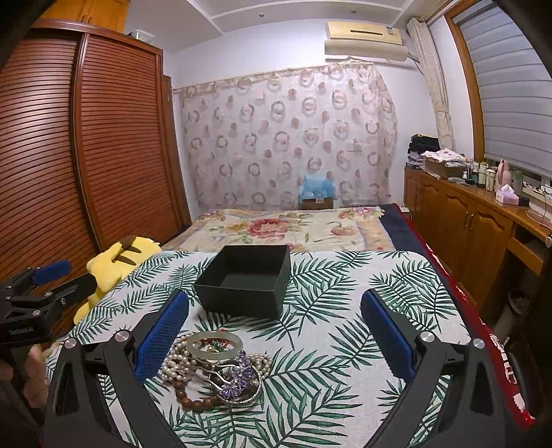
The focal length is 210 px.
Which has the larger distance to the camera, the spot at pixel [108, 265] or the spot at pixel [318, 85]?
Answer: The spot at pixel [318, 85]
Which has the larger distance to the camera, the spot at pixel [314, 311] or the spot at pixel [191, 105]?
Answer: The spot at pixel [191, 105]
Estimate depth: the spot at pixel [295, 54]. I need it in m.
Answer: 1.62 m
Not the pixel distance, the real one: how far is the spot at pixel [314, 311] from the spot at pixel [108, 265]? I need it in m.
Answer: 0.71 m
